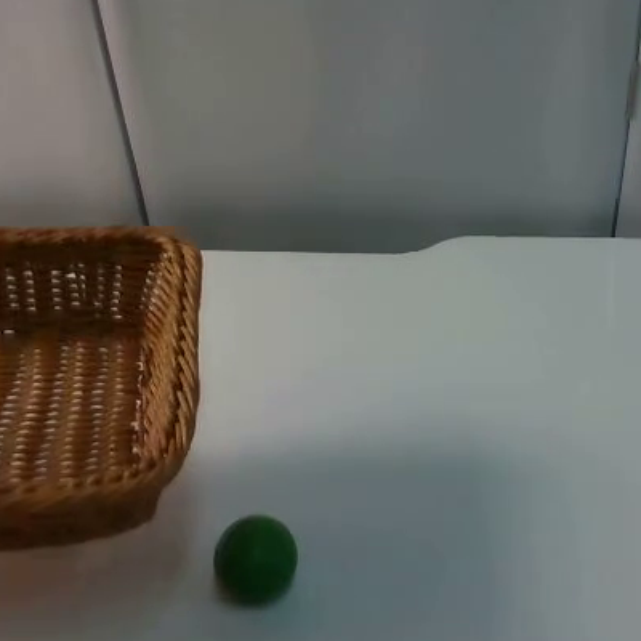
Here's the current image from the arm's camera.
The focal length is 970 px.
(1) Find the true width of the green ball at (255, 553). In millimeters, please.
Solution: approximately 43 mm
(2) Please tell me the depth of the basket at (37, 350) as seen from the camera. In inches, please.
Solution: approximately 23.9 in
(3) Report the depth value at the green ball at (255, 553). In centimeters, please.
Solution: approximately 50.1 cm
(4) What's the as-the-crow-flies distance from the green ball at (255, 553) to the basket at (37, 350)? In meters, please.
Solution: approximately 0.212 m
